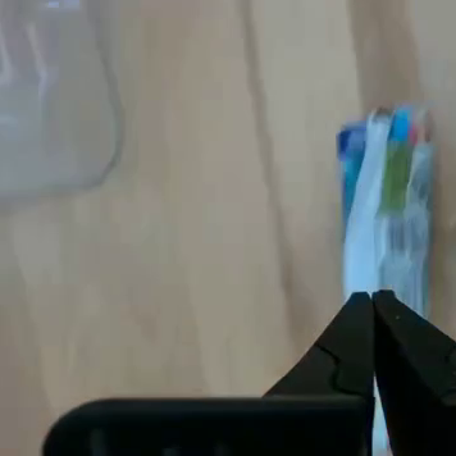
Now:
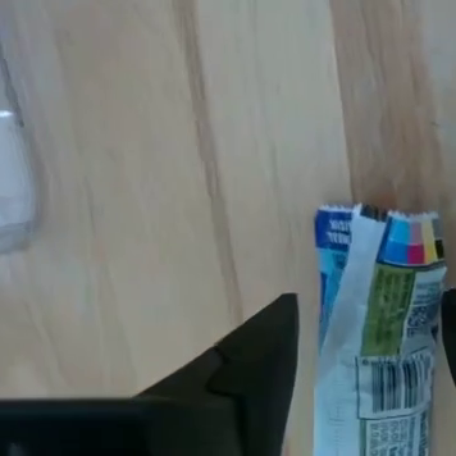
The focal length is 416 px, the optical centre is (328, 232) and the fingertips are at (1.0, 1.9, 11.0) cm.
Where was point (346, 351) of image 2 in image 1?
[368, 215]
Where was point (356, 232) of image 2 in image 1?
[370, 134]
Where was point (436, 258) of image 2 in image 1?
[424, 143]
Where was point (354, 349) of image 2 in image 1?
[374, 212]
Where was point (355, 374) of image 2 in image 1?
[375, 233]
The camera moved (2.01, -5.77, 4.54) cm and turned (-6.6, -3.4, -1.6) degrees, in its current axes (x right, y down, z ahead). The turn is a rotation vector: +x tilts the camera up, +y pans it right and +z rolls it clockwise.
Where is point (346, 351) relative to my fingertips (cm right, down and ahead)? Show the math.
Same point in image 1: (368, 215)
Lens distortion: small
With the camera's turn undone = (368, 215) rotated by (6.6, 3.4, 1.6) degrees = (395, 168)
Shift in y = 168 - 351 = -183 px
Pixels from centre = 168 - 232 = -64 px
Depth = (focal length × move down - pixels from centre × move ahead) / shift = (416 × (-5.77) - (-64) × 4.54) / (-183) = (-2400.32 - (-290.56)) / (-183) = -2109.76 / (-183) = 11.5 cm
Right of the camera = (x - centre x) × depth / focal length = (346 - 328) × 11.5 / 416 = 0.5 cm
Down from the camera = (y - centre y) × depth / focal length = (351 - 232) × 11.5 / 416 = 3.3 cm
From the fingertips = (right, down, depth) - fingertips = (0.5, 3.3, 11.5) - (1.0, 1.9, 11.0) = (-0.5, 1.4, 0.5) cm
If I closed now, would that point be between the fingertips? maybe
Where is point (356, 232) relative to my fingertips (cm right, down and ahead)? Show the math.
Same point in image 1: (370, 134)
Lens distortion: small
With the camera's turn undone = (370, 134) rotated by (6.6, 3.4, 1.6) degrees = (401, 82)
Shift in y = 82 - 232 = -150 px
Pixels from centre = 82 - 232 = -150 px
Depth = (focal length × move down - pixels from centre × move ahead) / shift = (416 × (-5.77) - (-150) × 4.54) / (-150) = (-2400.32 - (-681)) / (-150) = -1719.32 / (-150) = 11.5 cm
Right of the camera = (x - centre x) × depth / focal length = (356 - 328) × 11.5 / 416 = 0.8 cm
Down from the camera = (y - centre y) × depth / focal length = (232 - 232) × 11.5 / 416 = 0.0 cm
From the fingertips = (right, down, depth) - fingertips = (0.8, 0.0, 11.5) - (1.0, 1.9, 11.0) = (-0.2, -1.9, 0.5) cm
If I closed now, would that point be between the fingertips? maybe
